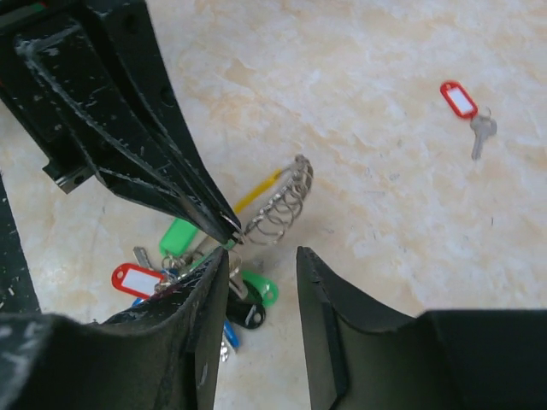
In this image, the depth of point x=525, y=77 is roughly 0.353 meters.
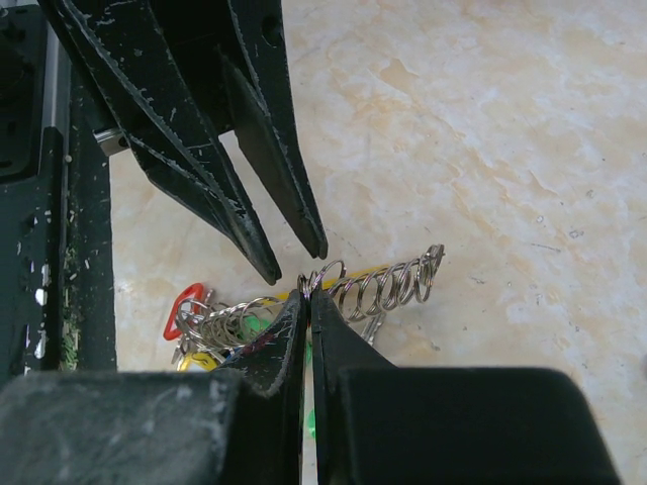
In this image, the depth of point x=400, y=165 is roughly 0.296 meters.
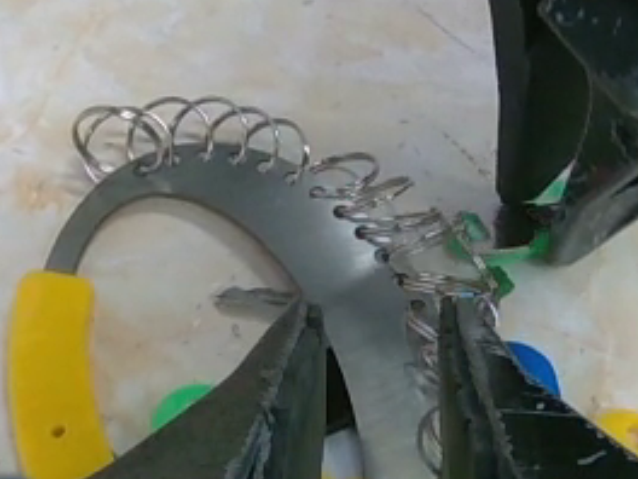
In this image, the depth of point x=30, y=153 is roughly 0.246 meters.
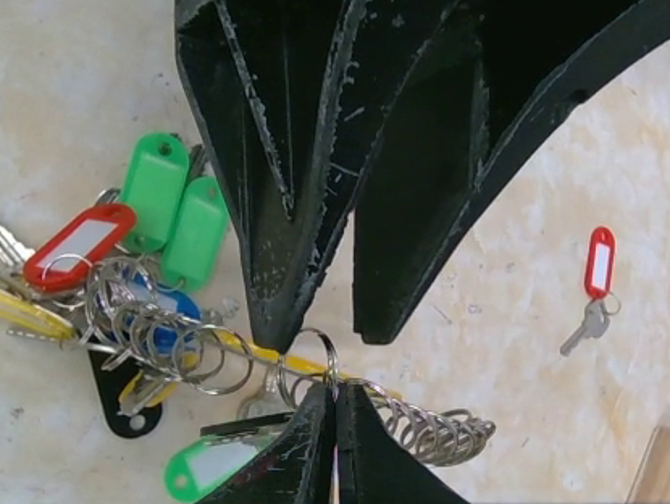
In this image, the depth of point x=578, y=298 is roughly 0.402 meters.
